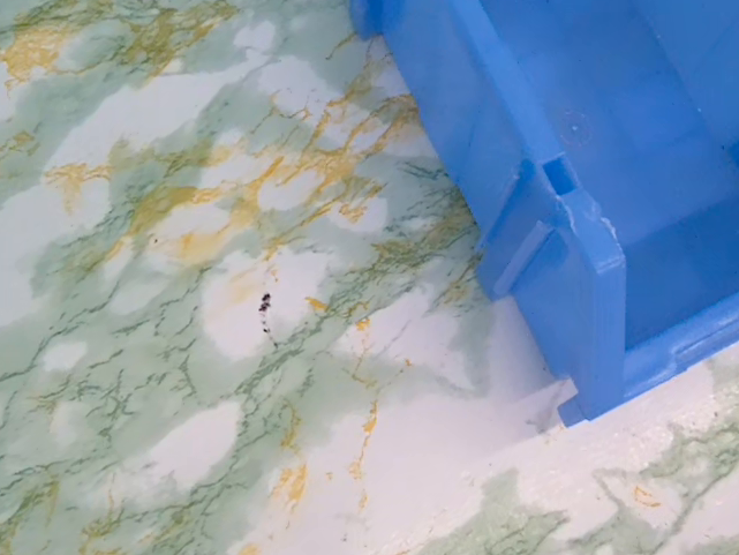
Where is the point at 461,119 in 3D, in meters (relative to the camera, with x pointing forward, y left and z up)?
(0.313, -0.037, 0.060)

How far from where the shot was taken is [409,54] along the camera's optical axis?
34.7cm

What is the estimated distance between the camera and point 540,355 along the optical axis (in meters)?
0.342

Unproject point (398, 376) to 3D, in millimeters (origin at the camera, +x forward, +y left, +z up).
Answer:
(335, -13, -39)

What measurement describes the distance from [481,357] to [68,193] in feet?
0.642

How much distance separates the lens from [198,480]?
316mm

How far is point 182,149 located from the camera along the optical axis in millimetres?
354

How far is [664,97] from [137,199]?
0.840ft

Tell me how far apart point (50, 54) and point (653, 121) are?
0.290 metres

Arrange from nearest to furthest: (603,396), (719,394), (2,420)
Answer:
(603,396) → (2,420) → (719,394)

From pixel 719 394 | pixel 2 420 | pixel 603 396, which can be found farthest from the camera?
pixel 719 394

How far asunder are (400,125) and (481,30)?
4.51 inches

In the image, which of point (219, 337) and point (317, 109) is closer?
point (219, 337)

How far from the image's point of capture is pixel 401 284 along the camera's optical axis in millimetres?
346

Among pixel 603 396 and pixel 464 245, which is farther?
pixel 464 245

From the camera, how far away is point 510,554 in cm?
32.0

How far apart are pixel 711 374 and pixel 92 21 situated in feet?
1.069

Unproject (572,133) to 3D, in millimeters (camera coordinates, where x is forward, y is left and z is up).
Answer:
(372, -97, 65)

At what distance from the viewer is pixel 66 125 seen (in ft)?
1.155

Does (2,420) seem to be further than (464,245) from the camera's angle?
No

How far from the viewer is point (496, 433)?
333mm

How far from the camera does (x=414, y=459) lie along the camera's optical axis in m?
0.326
